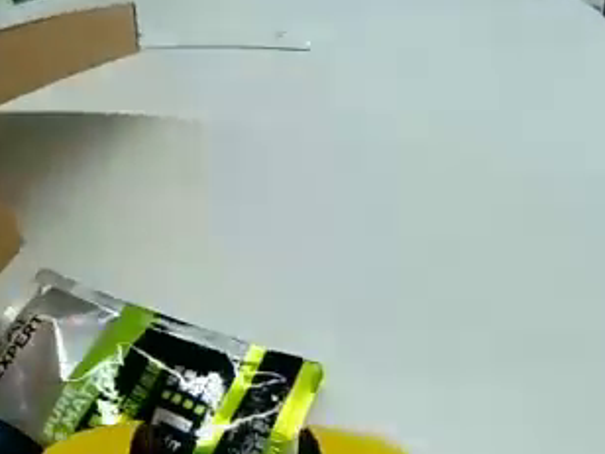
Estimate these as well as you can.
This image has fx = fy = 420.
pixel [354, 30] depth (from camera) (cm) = 41.9
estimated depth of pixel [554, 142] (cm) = 26.4
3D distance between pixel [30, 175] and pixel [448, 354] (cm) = 30.1
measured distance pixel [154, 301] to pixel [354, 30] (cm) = 36.9
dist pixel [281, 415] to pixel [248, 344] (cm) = 3.3
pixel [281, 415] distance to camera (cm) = 13.8
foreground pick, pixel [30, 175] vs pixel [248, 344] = pixel [248, 344]
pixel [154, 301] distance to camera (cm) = 18.1
